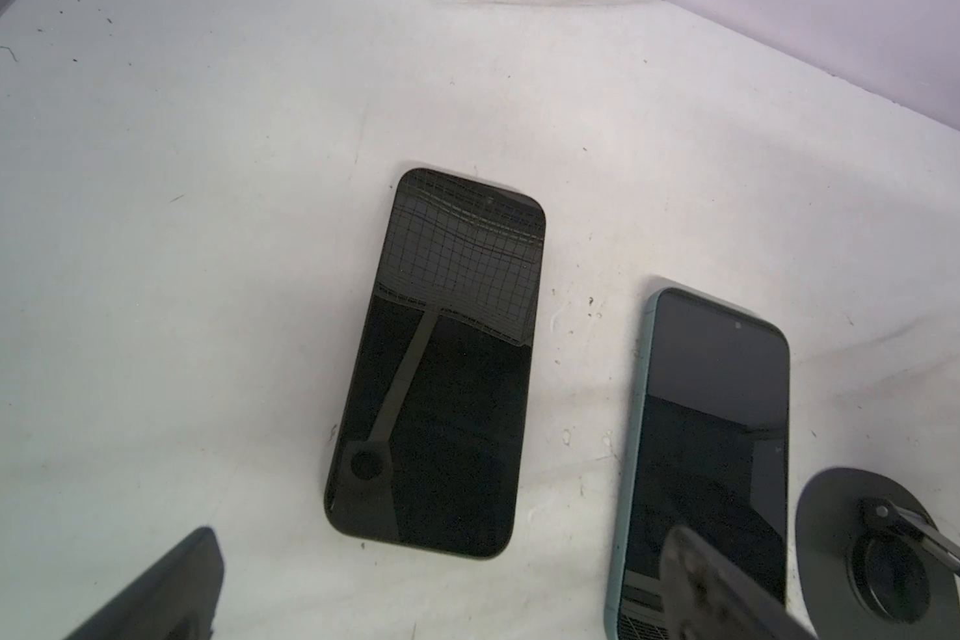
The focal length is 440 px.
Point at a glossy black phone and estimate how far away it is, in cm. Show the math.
Position in the image: (435, 361)
Edges: (411, 547), (480, 183)
Apparent span = sqrt((480 - 411)^2 + (547 - 183)^2) = 370 px
Real span ≈ 15.0 cm
Distance = focal length * real span / apparent span = 440 * 15.0 / 370 = 17.8 cm
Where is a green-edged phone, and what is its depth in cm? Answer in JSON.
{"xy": [711, 449], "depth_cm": 19.3}
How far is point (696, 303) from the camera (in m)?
0.21
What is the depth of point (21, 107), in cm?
18.9
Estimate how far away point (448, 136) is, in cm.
22.7
